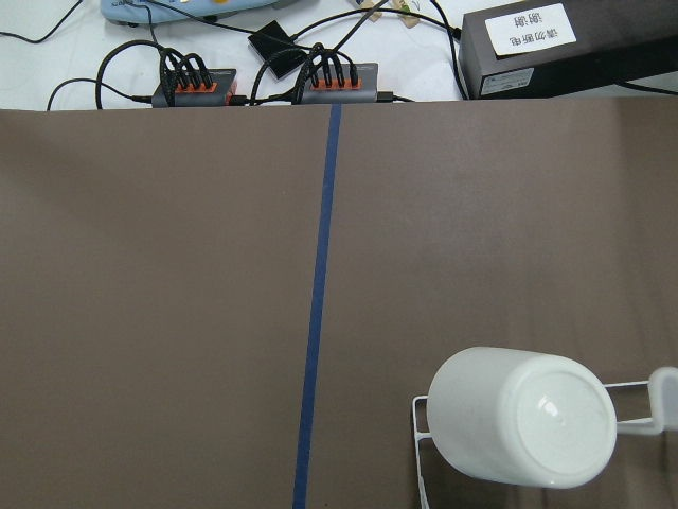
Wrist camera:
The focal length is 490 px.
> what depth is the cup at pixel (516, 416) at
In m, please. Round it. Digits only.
0.22
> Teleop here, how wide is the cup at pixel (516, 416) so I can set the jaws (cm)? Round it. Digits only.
6
